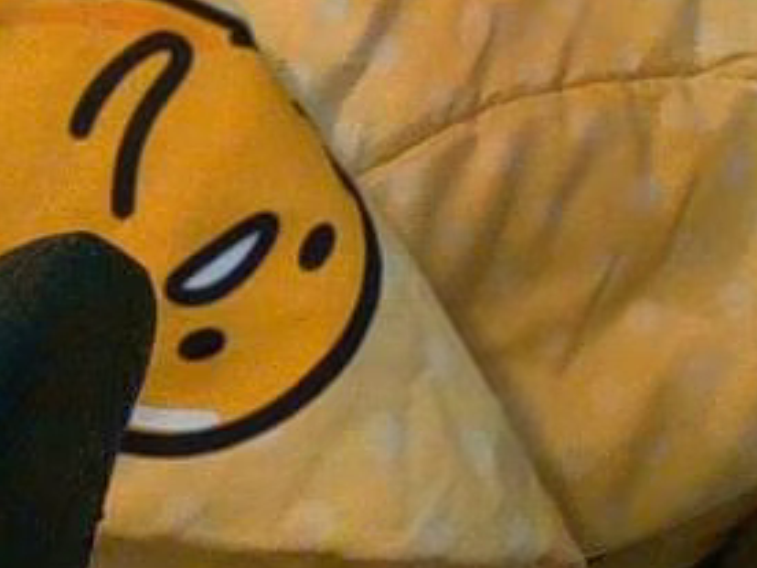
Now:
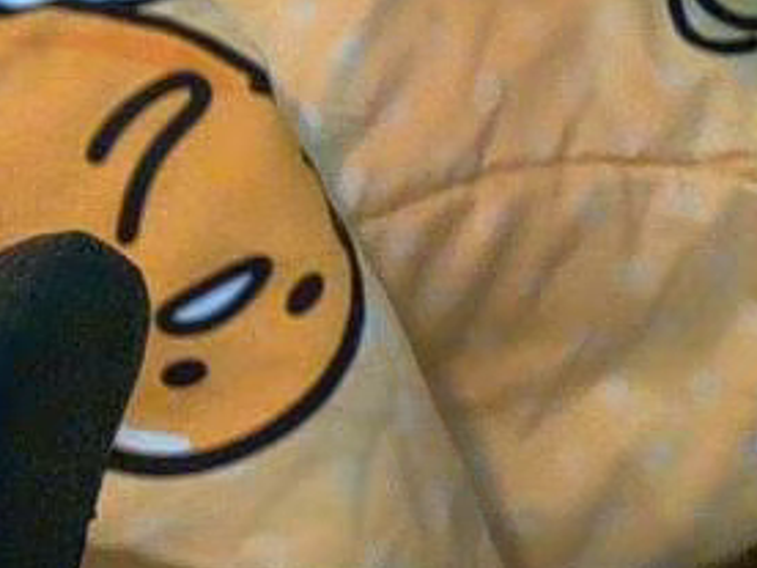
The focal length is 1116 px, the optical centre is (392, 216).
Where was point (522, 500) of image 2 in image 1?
[565, 438]
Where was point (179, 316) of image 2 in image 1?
[189, 285]
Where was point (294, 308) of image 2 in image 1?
[308, 262]
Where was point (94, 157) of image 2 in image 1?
[78, 132]
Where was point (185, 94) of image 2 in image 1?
[164, 56]
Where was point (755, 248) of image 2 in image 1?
out of view
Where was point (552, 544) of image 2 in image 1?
[601, 480]
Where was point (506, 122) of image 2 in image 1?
[498, 50]
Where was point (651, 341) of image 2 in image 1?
[676, 259]
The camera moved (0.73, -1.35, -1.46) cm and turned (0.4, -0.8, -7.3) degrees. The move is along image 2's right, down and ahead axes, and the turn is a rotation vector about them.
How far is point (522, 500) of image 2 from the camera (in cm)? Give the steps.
In image 1: (565, 438)
Lens distortion: small
Corrected for the turn = (565, 438) rotated by (-0.4, 0.8, 7.3) degrees = (551, 468)
Parallax in y = 468 − 500 = -32 px
Pixels from centre = 468 − 216 = 252 px
Depth = (focal length × move down − pixels from centre × move ahead) / parallax = (1116 × (-1.35) − 252 × (-1.46)) / (-32) = (-1506.6 − (-367.92)) / (-32) = -1138.68 / (-32) = 35.6 cm
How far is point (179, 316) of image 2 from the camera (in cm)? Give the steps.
In image 1: (189, 285)
Lens distortion: small
Corrected for the turn = (189, 285) rotated by (-0.4, 0.8, 7.3) degrees = (197, 267)
Parallax in y = 267 − 316 = -49 px
Pixels from centre = 267 − 216 = 51 px
Depth = (focal length × move down − pixels from centre × move ahead) / parallax = (1116 × (-1.35) − 51 × (-1.46)) / (-49) = (-1506.6 − (-74.46)) / (-49) = -1432.14 / (-49) = 29.2 cm
